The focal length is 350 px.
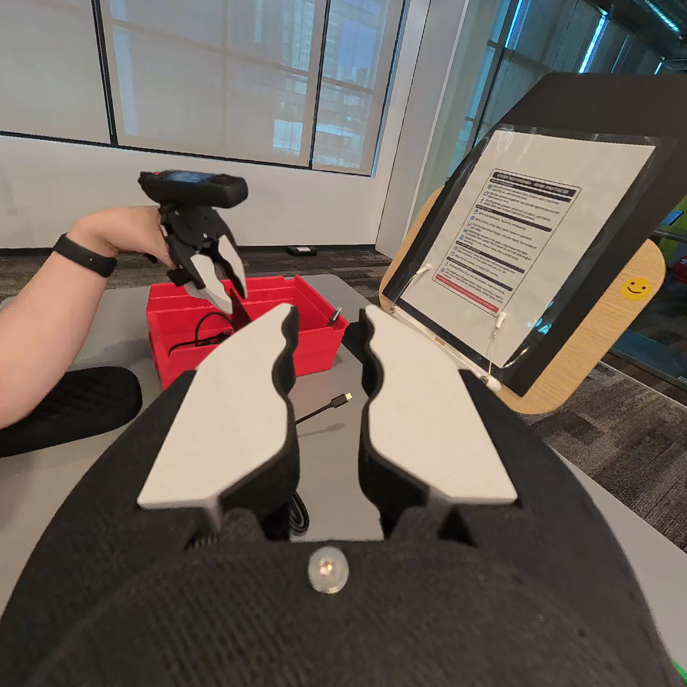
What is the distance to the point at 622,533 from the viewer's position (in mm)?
468

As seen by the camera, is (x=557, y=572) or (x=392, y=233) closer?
(x=557, y=572)

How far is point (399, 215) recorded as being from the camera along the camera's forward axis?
11.709 ft

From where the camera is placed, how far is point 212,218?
1.424ft

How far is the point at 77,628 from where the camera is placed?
0.05m

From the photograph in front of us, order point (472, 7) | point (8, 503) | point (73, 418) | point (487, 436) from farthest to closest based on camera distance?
point (472, 7) → point (73, 418) → point (8, 503) → point (487, 436)

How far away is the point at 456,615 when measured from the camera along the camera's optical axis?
0.05m

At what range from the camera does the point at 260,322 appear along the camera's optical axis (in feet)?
0.38

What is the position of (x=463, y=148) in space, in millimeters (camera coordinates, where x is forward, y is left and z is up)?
(3983, -1390, 2290)

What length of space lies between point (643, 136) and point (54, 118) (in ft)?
9.81

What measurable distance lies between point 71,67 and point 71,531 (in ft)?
10.06

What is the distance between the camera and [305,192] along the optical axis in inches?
125.13

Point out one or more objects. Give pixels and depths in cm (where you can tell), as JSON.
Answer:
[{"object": "bin", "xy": [313, 343], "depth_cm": 57.2}, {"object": "cable", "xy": [340, 399]}, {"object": "printed sheet", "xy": [524, 249], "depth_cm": 45.1}]

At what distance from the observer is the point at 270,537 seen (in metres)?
0.38

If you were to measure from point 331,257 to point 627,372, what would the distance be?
2.54m

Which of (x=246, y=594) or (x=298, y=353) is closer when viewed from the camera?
(x=246, y=594)

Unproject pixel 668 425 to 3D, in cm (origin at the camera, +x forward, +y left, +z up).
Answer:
(198.9, -178.0, -44.1)

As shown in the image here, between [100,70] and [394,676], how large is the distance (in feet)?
10.21
